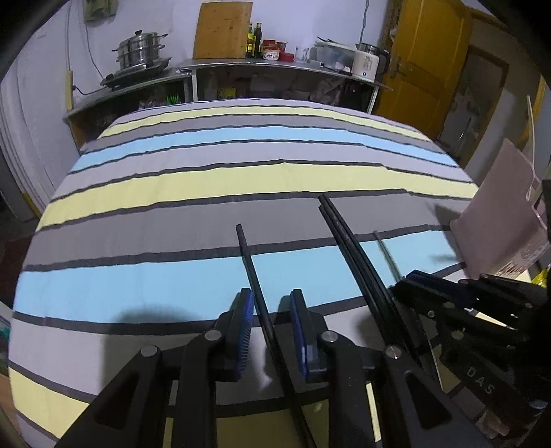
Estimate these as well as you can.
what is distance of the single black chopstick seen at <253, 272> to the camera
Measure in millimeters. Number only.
137
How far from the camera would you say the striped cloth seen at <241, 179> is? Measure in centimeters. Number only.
19.1
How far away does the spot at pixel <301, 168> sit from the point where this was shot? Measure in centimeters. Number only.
21.0
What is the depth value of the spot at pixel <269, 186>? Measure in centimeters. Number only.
18.8
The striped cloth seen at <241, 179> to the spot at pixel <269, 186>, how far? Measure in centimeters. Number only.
2.7
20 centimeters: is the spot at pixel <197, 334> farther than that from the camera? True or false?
false
